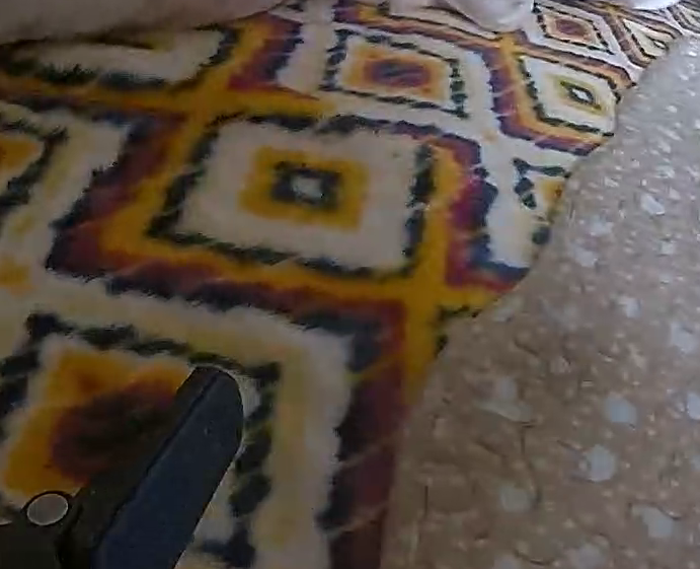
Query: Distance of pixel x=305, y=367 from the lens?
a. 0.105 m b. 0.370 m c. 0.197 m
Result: c.
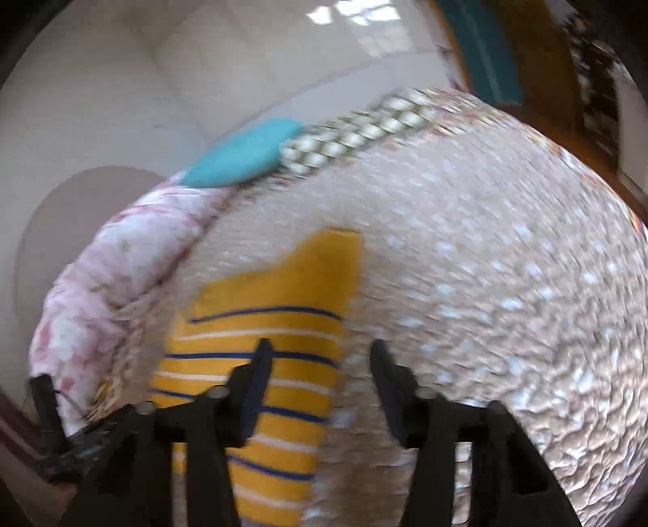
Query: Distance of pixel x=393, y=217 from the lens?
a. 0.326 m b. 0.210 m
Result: a.
